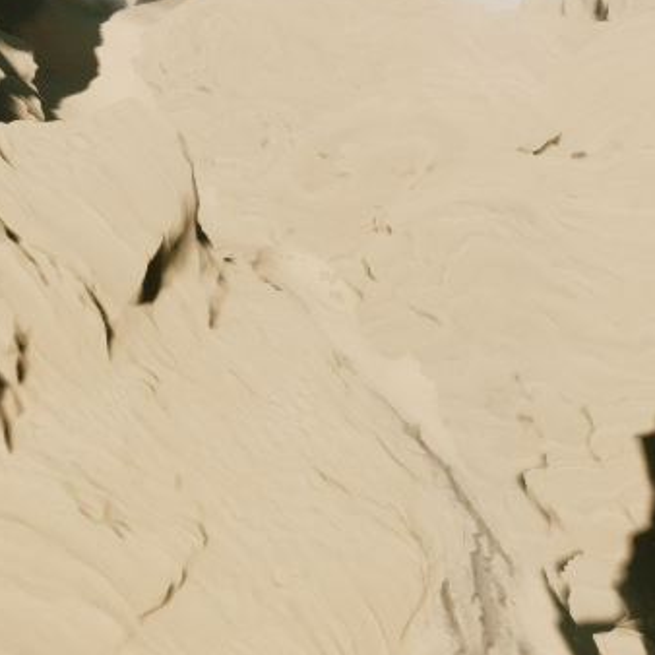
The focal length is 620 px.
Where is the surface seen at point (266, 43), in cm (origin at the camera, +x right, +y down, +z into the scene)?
(-464, -1992, 4711)

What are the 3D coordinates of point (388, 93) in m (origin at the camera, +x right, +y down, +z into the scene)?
(3.60, -14.43, 42.08)

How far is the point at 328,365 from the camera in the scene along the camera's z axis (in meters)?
24.3

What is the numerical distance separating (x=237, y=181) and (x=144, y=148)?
23.5 meters

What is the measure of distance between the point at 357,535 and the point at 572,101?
36713mm

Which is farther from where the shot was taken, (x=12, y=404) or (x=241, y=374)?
(x=241, y=374)

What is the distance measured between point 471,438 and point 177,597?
71.5 feet

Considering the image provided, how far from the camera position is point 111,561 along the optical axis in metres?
12.1

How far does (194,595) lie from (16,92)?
119 ft

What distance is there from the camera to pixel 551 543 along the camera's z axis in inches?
1109

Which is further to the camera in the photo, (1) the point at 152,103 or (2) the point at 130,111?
(1) the point at 152,103

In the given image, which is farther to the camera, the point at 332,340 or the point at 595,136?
the point at 595,136

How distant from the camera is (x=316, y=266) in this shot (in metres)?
41.6

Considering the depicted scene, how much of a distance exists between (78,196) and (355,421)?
39.4ft

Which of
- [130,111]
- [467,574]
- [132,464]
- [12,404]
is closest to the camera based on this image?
[12,404]

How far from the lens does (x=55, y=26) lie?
5523cm

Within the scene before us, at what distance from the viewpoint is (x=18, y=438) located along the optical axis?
13.7 metres

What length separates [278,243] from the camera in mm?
42859

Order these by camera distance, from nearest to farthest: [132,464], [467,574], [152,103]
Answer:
[132,464]
[467,574]
[152,103]

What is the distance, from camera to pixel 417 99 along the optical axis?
40.9m

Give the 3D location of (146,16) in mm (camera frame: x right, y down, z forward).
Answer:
(-18972, -31471, 66849)

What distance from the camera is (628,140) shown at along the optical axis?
4148 centimetres

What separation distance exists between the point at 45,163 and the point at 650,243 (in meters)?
29.2
